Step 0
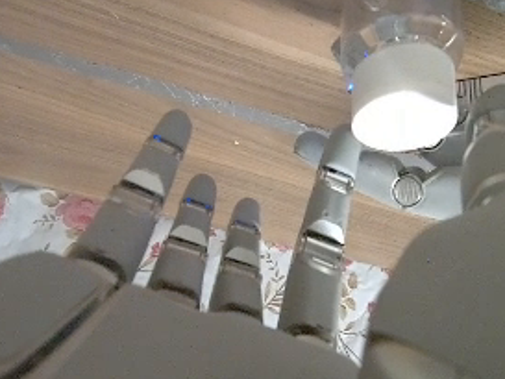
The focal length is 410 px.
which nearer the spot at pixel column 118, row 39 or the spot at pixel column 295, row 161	The spot at pixel column 118, row 39.
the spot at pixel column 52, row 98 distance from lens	40.0 cm.
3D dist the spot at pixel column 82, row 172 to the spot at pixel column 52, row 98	12.7 cm.
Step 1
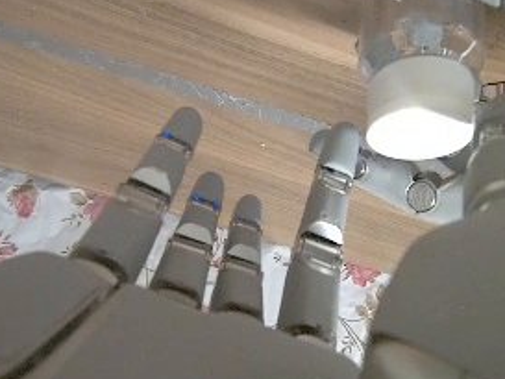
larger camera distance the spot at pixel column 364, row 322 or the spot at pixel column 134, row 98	The spot at pixel column 364, row 322.
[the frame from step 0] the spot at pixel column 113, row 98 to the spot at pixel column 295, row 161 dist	18.1 cm.
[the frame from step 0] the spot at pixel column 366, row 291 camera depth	62.2 cm.
